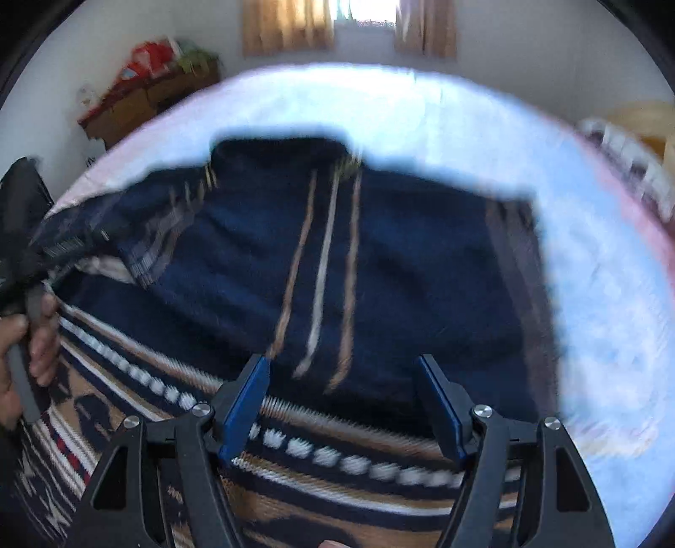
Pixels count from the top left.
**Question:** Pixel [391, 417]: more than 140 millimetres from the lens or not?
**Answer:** No

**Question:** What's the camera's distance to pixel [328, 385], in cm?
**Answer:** 11.8

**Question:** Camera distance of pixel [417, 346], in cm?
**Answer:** 12.1

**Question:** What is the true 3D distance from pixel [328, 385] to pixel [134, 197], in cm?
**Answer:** 31.2

